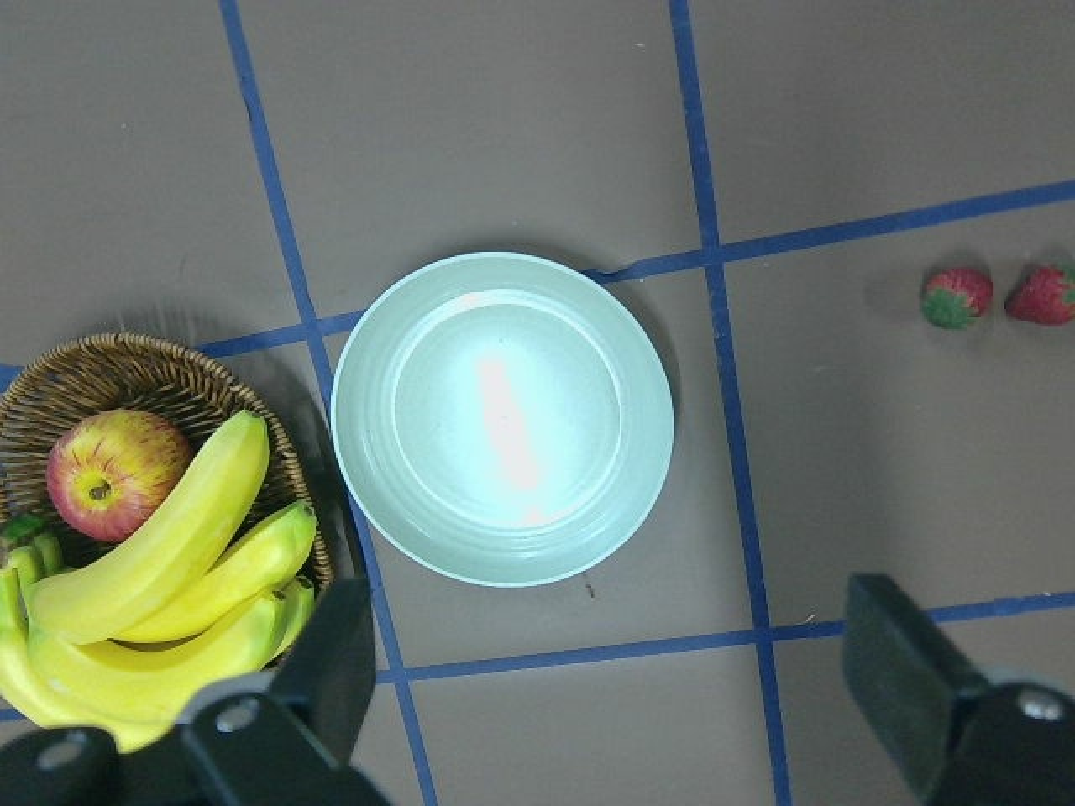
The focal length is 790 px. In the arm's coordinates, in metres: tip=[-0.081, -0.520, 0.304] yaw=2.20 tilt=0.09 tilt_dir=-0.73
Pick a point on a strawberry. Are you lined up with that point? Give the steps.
Strawberry: pixel (958, 294)
Going straight down, the gripper lands at: (628, 355)
Gap right in the picture ≈ 0.167 m
Gap up in the picture ≈ 0.033 m
Picture right, in the arm's axes = (cos(yaw), sin(yaw)) = (cos(2.20), sin(2.20)) = (-0.589, 0.808)
Picture up, in the arm's axes = (-sin(yaw), cos(yaw)) = (-0.808, -0.589)
Move = gap right · picture right + gap up · picture up = 0.167 · (-0.589, 0.808) + 0.033 · (-0.808, -0.589) = (-0.125, 0.115) m
New position = tip + move = (-0.081, -0.520) + (-0.125, 0.115) = (-0.206, -0.405) m
Distance to move = √((-0.125)² + 0.115²) = 0.170 m
Lined up (within 0.02 m)? 0.170 ≥ 0.02, so no
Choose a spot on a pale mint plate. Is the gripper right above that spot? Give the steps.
Pale mint plate: pixel (501, 407)
Going straight down, the gripper lands at: (628, 355)
Gap right in the picture ≈ -0.074 m
Gap up in the picture ≈ -0.033 m
Picture right, in the arm's axes = (cos(yaw), sin(yaw)) = (cos(2.20), sin(2.20)) = (-0.589, 0.808)
Picture up, in the arm's axes = (-sin(yaw), cos(yaw)) = (-0.808, -0.589)
Move = gap right · picture right + gap up · picture up = -0.074 · (-0.589, 0.808) + (-0.033) · (-0.808, -0.589) = (0.070, -0.040) m
New position = tip + move = (-0.081, -0.520) + (0.070, -0.040) = (-0.011, -0.560) m
Distance to move = √(0.070² + (-0.040)²) = 0.081 m
Lined up (within 0.02 m)? 0.081 ≥ 0.02, so no
